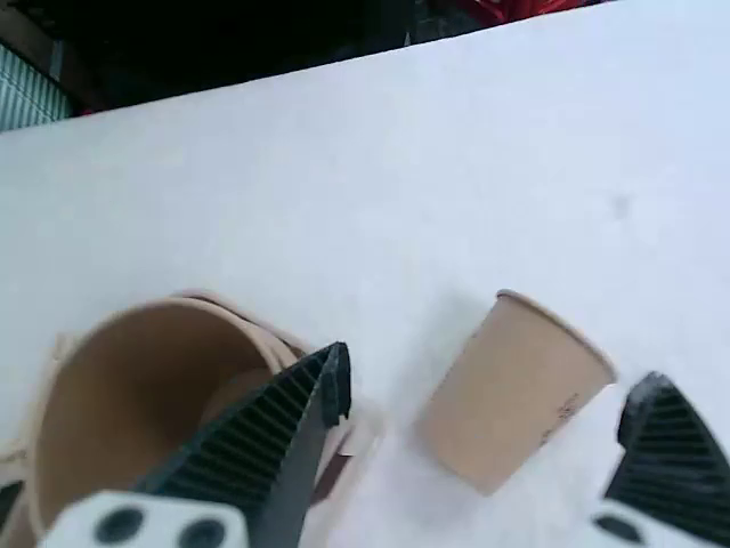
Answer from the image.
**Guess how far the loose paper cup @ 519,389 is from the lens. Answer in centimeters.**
~23.9 cm

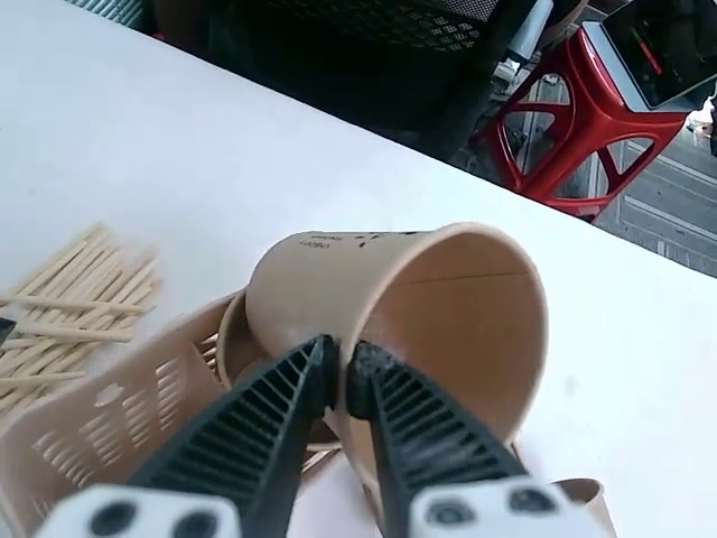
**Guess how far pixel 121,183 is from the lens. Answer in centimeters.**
~36.0 cm

